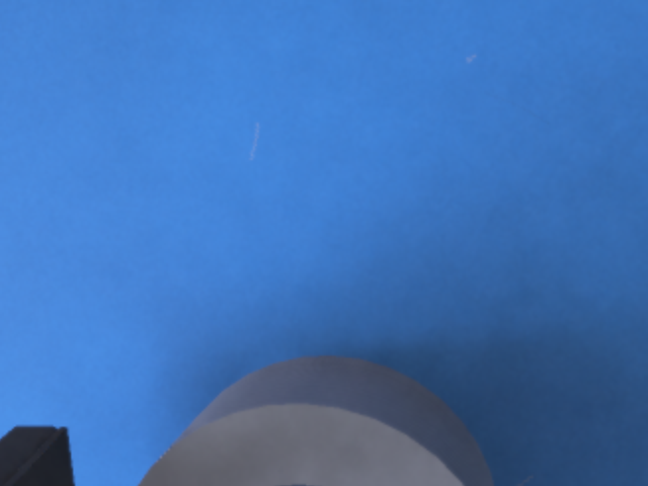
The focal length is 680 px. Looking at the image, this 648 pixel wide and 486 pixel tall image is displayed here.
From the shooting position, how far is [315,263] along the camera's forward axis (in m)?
0.108

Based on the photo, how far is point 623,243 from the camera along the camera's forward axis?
0.322ft

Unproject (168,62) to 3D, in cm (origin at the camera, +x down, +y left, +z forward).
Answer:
(-2.8, 2.4, 10.8)

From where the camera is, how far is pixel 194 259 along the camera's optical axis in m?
0.112

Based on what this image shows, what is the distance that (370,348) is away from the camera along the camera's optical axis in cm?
10.9

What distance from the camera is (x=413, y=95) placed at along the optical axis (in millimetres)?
101

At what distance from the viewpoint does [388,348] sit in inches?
4.26

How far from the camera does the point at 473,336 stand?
105mm

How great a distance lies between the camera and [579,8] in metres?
0.094

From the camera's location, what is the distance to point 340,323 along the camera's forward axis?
0.109 m
